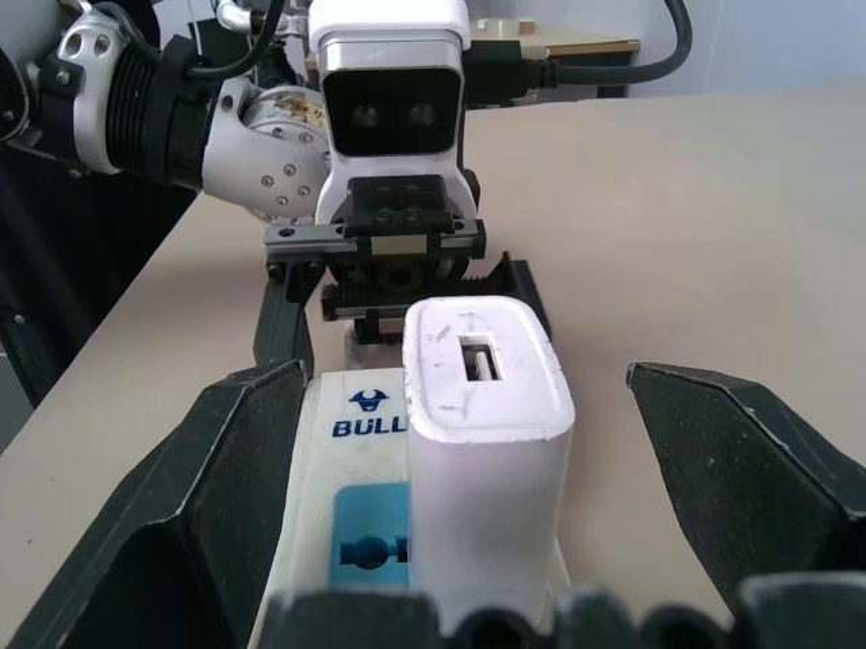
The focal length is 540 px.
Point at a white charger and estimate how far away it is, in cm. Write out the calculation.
Pixel: (489, 446)
Opposite edges: (410, 465), (565, 460)
Apparent size = sqrt((565 - 410)^2 + (465 - 460)^2) = 155 px
Actual size: about 2.2 cm
Depth = focal length * actual size / apparent size = 540 * 2.2 / 155 = 7.7 cm
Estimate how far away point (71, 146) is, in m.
0.23
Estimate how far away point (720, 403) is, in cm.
7.6
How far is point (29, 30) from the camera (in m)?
0.22
